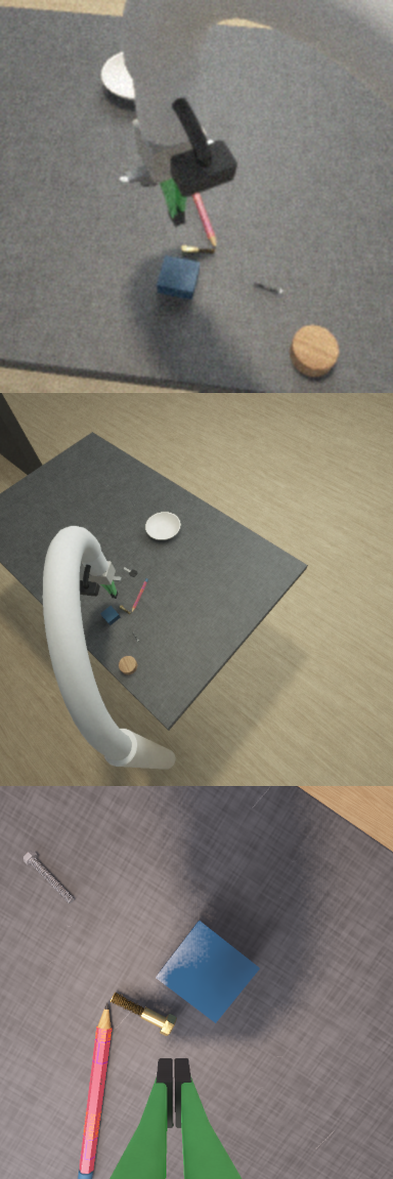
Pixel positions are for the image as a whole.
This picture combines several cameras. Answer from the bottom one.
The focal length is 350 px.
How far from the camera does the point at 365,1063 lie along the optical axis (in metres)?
0.24

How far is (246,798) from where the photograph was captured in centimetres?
21.1

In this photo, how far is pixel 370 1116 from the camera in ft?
0.80

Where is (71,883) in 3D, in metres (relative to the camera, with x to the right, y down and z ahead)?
(-0.078, -0.061, 0.214)

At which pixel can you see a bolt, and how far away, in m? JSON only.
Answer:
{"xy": [146, 1014], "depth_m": 0.217}

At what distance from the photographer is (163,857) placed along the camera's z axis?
0.21 meters

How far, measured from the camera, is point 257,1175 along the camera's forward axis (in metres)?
0.25

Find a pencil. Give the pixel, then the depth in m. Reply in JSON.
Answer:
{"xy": [95, 1101], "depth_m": 0.224}

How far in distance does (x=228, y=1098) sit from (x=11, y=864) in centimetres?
20.6

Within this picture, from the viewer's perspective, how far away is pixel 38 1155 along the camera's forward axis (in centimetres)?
23.8

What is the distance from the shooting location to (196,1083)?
235mm

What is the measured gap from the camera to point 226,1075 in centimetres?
23.5

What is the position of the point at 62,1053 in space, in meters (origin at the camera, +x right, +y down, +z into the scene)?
(-0.090, 0.048, 0.229)

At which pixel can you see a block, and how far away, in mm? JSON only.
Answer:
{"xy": [207, 971], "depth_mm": 202}
